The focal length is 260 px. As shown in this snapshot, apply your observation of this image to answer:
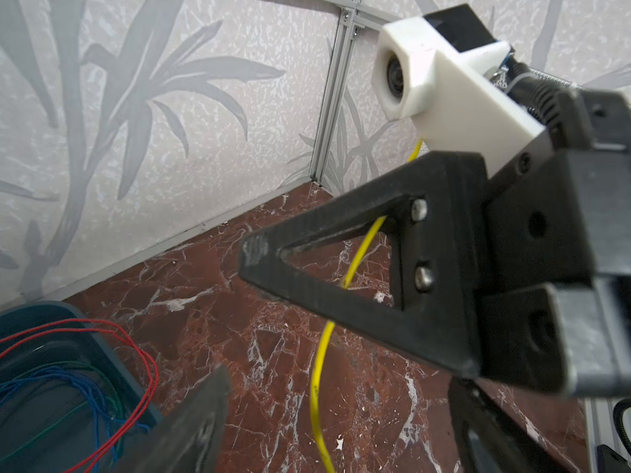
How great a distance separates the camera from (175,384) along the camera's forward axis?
0.35 meters

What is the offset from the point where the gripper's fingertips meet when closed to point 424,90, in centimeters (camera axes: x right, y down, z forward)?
(4.2, -11.2, 2.1)

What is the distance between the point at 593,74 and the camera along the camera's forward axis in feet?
1.24

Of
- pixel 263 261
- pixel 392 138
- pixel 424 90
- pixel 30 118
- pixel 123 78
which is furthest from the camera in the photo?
pixel 392 138

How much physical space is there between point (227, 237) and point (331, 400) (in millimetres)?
329

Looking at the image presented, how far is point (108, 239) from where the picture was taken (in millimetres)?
446

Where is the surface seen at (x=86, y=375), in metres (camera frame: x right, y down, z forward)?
(-0.259, 0.148, 0.326)

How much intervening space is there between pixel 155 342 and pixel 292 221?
0.38 metres

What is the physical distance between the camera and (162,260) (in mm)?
470

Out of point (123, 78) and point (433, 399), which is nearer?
point (123, 78)

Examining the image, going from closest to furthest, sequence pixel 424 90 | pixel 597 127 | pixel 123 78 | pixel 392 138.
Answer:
pixel 597 127
pixel 424 90
pixel 123 78
pixel 392 138

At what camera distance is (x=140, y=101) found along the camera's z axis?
0.38 meters

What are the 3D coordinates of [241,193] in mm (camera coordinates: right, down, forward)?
(-165, -91, 619)

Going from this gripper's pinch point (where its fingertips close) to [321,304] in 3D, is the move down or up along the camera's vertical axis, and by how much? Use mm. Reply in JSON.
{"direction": "up", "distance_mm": 30}

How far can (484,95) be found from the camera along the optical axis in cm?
9.5

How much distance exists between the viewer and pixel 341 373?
392 millimetres

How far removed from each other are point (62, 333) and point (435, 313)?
1.398ft

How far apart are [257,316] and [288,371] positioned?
0.312 feet

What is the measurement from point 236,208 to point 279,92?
248 millimetres

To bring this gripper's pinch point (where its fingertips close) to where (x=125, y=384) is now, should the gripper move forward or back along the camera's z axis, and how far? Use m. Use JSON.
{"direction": "forward", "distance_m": 0.198}

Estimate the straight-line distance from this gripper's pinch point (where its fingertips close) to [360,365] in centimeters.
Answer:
34.5

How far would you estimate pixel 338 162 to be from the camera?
74.8cm

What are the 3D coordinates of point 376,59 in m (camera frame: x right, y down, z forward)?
(0.032, -0.085, 0.134)

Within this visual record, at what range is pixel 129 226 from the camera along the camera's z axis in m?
0.46

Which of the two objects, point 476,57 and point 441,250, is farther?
point 476,57

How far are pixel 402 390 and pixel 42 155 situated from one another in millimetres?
543

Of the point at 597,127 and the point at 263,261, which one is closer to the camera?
the point at 597,127
